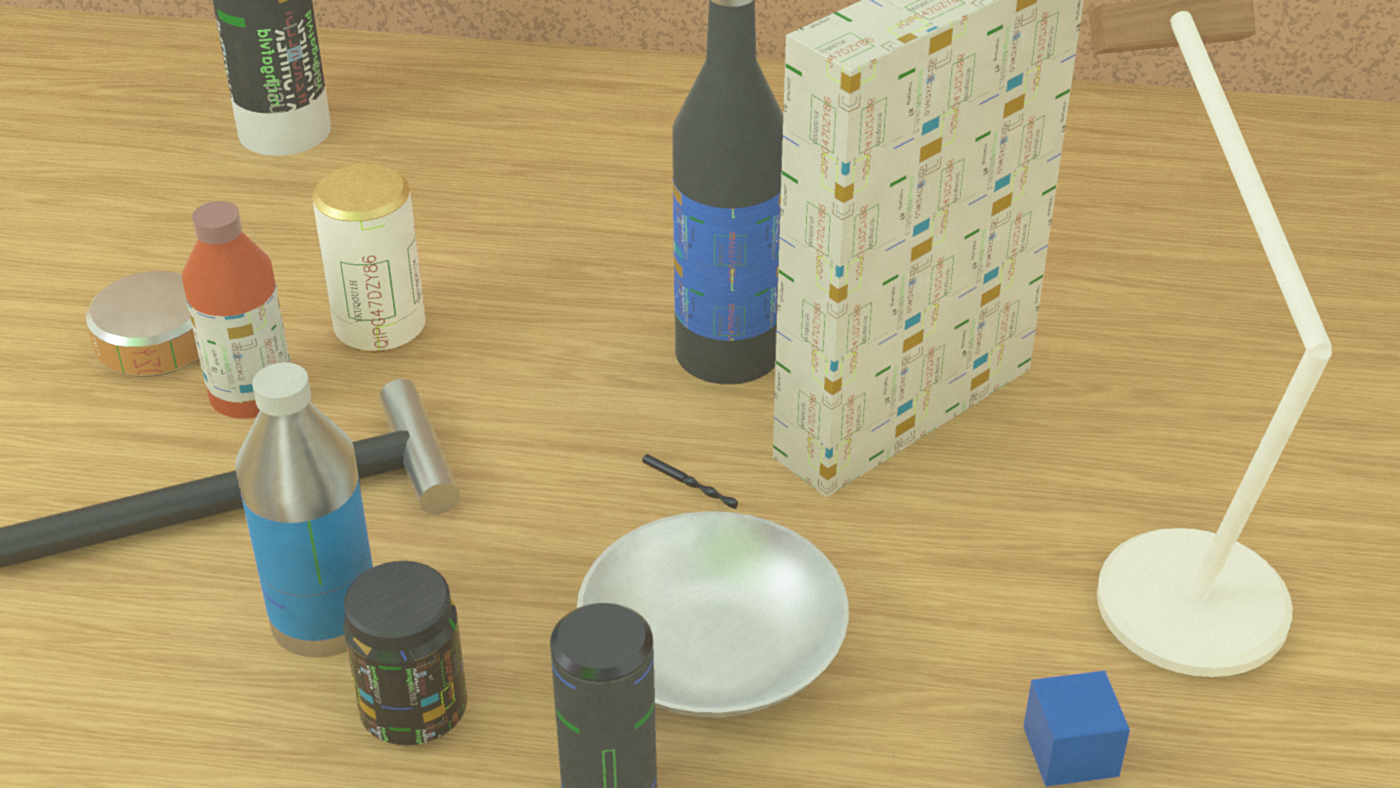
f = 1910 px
What's the camera's distance to the box at column 912, row 218? A rough figure will do.
Answer:
1.1m
What's the camera's distance to the bottle at column 302, row 513? A rough figure will do.
Answer:
1.1m
What's the camera's distance to the hammer at column 223, row 493? A rough figure will do.
Answer:
1.2m
What's the camera's distance to the surface at column 386, row 617? A rough figure will do.
Answer:
1.0m
What's the camera's distance to the surface at column 1289, row 225? A rough figure will do.
Answer:
1.5m
What's the camera's distance to the surface at column 432, row 258? A rough figure will do.
Answer:
1.4m
How far into the scene is the surface at column 344, row 238, counting from the camera? A rough figure will do.
Answer:
1.3m
How far away from the viewer does the surface at column 932, row 482 sit? A rough figure will do.
Answer:
1.3m
